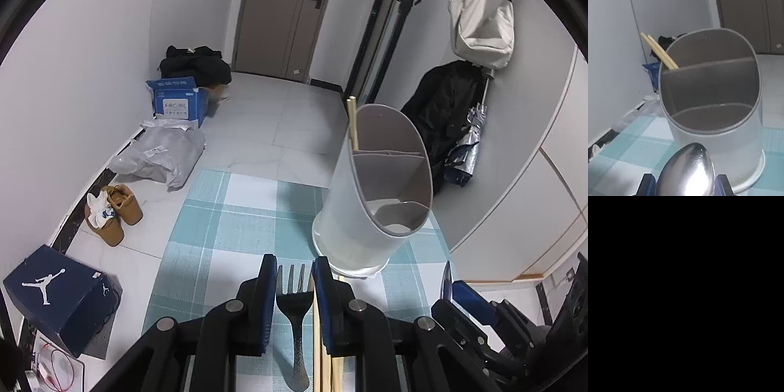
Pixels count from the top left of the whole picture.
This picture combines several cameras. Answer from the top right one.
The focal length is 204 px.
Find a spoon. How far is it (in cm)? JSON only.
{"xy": [685, 188], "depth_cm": 11.9}
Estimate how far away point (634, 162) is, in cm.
33.1
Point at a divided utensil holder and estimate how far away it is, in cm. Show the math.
Pixel: (713, 110)
Edge pixels: (664, 113), (760, 109)
Size in the image = √((760 - 664)² + (113 - 109)²) = 96 px
Physical size ≈ 9.6 cm
Distance = focal length · physical size / size in the image = 204 · 9.6 / 96 = 20.4 cm
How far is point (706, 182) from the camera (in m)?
0.12
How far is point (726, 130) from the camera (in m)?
0.18
